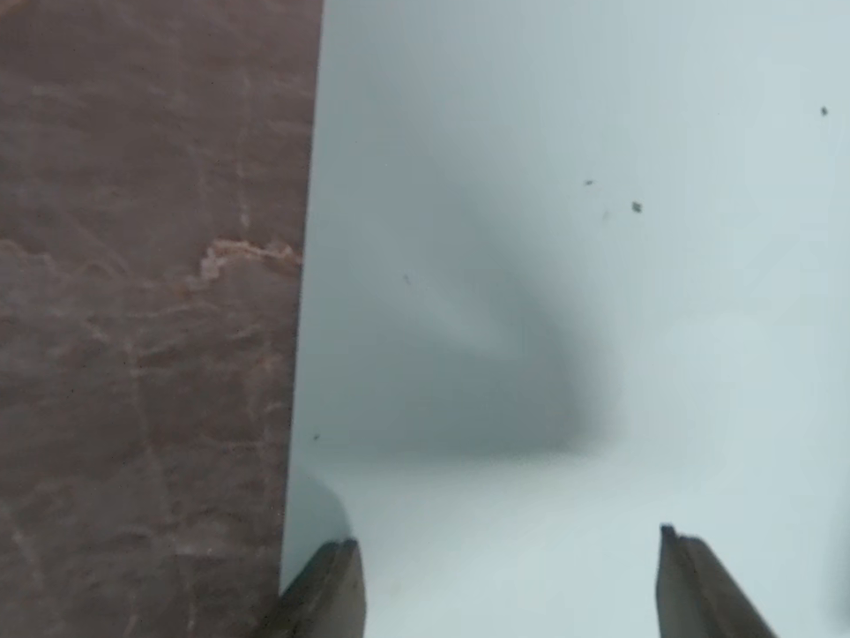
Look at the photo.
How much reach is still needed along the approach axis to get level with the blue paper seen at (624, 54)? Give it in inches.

2.1 in

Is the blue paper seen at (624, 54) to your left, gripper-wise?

No

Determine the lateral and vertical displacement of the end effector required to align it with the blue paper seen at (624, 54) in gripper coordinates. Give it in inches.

Right 0.9 in and up 2.7 in

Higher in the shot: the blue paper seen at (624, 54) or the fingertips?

The blue paper seen at (624, 54)

